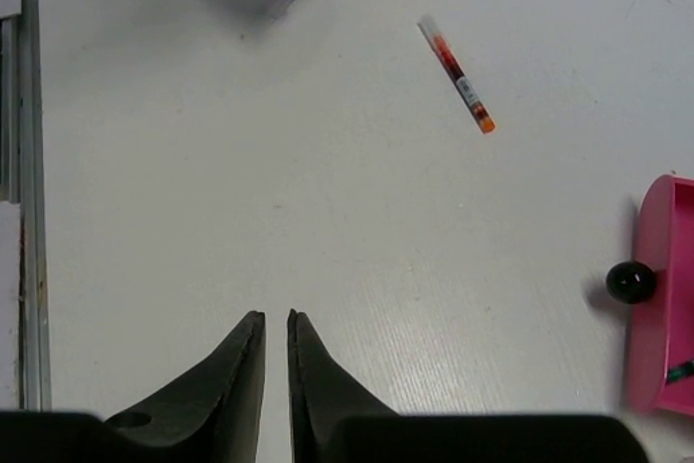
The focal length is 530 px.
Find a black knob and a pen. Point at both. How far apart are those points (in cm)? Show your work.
Black knob: at (631, 281), depth ~ 36.2 cm
Pen: at (428, 28), depth ~ 51.3 cm
Gap across the image ~ 26.4 cm
Depth gap = 51.3 - 36.2 = 15.1 cm
Total distance = sqrt(gap across the image**2 + depth gap**2) = sqrt(26.4**2 + 15.1**2) = 30.4 cm
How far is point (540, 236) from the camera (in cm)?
42.2
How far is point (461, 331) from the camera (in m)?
0.398
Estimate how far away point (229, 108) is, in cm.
49.6
